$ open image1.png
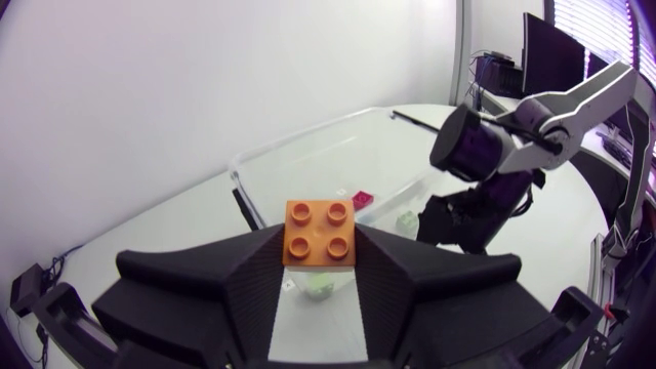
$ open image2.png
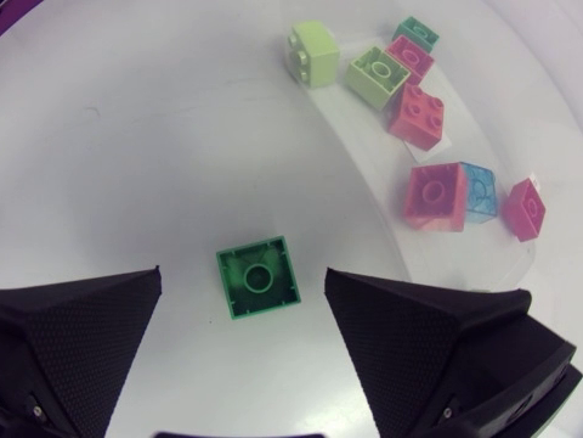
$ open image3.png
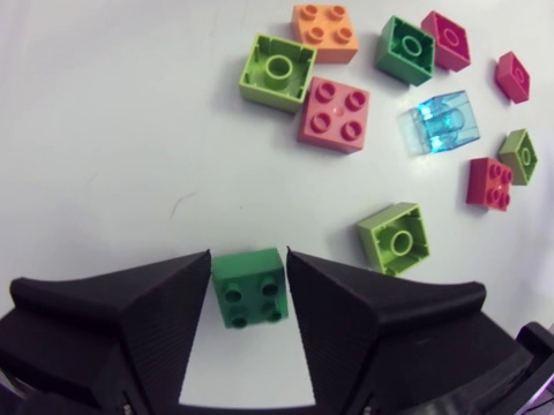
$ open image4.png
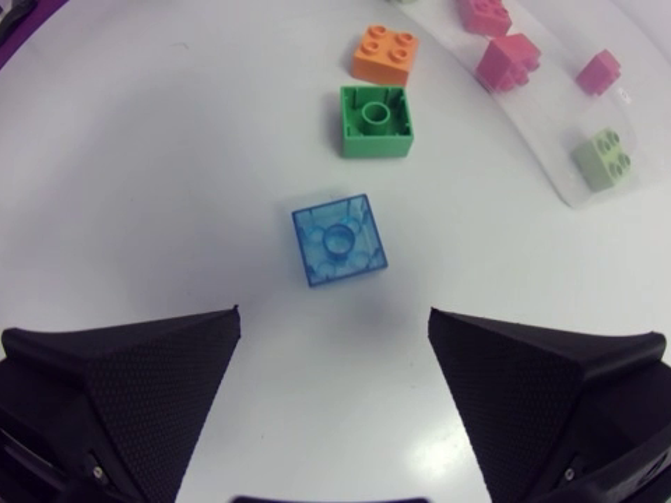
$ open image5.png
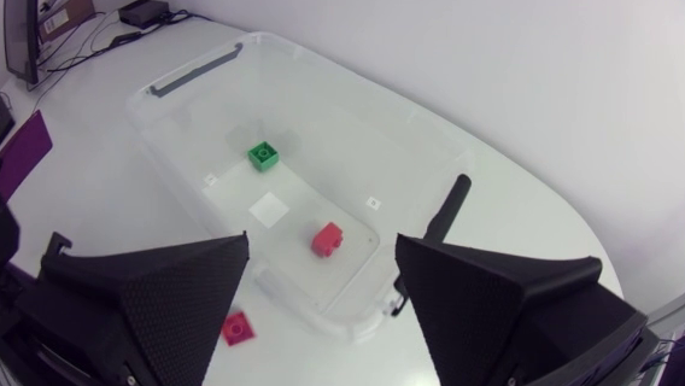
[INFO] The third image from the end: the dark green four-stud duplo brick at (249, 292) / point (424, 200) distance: 11.8 cm
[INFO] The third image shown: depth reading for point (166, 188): 13.6 cm
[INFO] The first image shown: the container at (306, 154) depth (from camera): 36.5 cm
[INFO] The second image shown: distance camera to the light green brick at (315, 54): 14.1 cm
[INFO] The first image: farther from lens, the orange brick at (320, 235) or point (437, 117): Point (437, 117)
